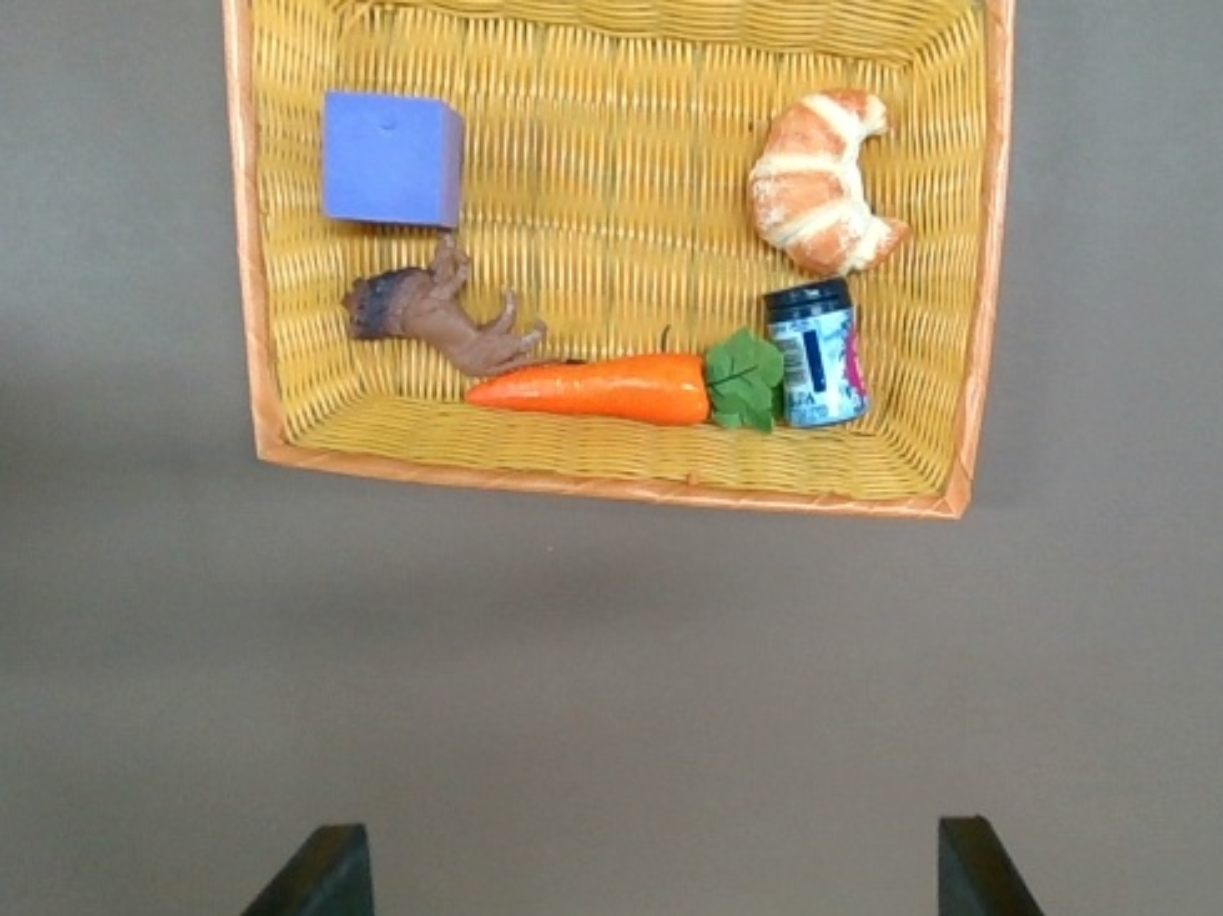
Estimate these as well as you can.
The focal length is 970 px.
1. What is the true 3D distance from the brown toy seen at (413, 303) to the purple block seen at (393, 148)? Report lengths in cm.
I'd say 8.4 cm.
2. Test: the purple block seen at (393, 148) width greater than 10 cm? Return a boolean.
false
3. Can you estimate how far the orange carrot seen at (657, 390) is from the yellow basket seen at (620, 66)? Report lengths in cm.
approx 18.2 cm
